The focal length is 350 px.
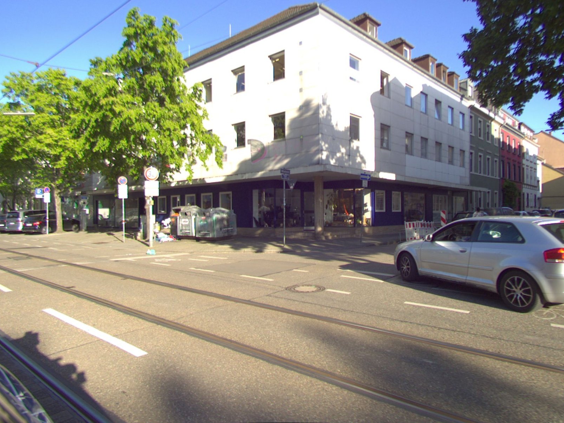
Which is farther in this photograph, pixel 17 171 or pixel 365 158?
pixel 17 171

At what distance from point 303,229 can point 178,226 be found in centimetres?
704

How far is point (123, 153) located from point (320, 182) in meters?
11.3

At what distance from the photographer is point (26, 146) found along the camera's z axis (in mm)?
24273

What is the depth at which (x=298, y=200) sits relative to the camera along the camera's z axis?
2218 centimetres

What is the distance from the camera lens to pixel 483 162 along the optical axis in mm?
35038

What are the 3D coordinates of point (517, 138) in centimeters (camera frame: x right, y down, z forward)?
(3028, -912, 4472)

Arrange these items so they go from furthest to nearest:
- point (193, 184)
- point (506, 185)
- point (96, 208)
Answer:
point (506, 185) > point (96, 208) > point (193, 184)

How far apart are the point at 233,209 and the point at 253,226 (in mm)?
1912

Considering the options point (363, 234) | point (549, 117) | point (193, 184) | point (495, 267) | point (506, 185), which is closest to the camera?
point (495, 267)

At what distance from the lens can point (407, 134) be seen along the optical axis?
947 inches

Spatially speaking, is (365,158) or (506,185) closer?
(365,158)

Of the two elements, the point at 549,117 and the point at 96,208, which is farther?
the point at 96,208

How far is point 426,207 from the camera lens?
25.9 meters

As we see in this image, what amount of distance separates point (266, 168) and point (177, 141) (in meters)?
5.29

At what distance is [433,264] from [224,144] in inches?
681

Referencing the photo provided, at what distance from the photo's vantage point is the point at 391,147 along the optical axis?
2236cm

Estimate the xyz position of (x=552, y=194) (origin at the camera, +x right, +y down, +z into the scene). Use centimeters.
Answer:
(5832, -368, 7500)

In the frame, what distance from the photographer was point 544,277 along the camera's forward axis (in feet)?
15.9

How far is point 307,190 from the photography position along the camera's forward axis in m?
20.7

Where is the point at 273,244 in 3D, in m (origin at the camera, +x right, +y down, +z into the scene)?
(-0.42, 1.51, 16.55)

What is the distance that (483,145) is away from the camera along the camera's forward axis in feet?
115

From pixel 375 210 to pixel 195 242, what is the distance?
35.1ft
